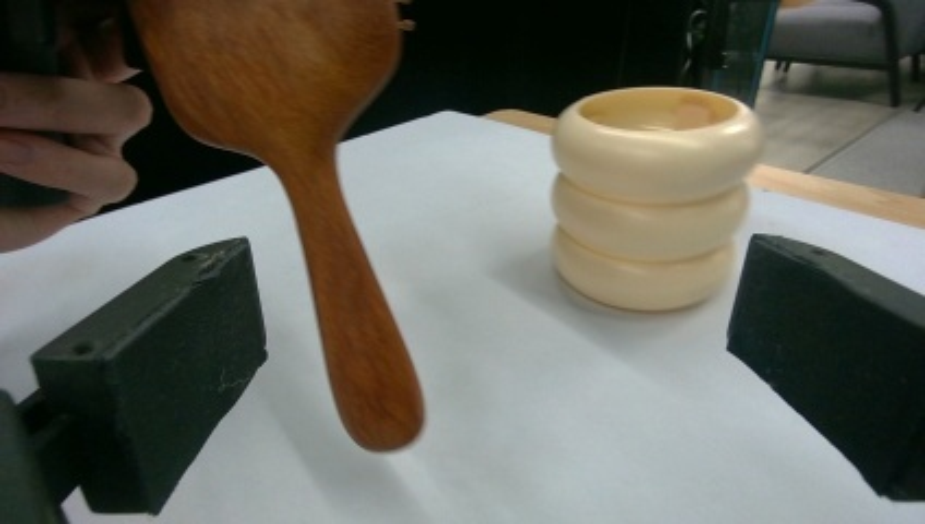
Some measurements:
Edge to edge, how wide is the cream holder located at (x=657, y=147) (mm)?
approx. 97 mm
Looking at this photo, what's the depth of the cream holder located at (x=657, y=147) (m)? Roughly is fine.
approx. 0.21 m
